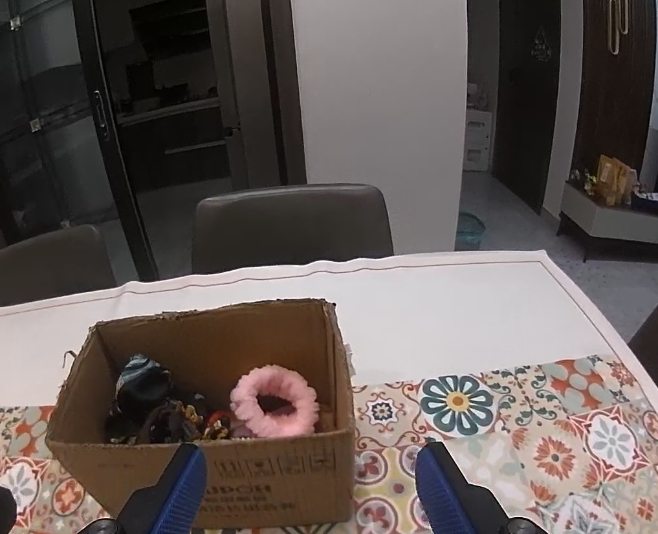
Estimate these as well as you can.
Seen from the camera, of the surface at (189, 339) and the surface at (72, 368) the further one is the surface at (189, 339).
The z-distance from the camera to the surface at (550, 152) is 250.6 cm.
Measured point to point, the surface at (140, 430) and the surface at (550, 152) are 300.3 cm apart.
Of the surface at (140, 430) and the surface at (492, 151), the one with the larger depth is the surface at (492, 151).
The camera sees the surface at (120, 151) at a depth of 144.0 cm.
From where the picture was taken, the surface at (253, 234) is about 74.2 cm away.
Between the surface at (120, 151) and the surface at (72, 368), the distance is 142.9 cm.
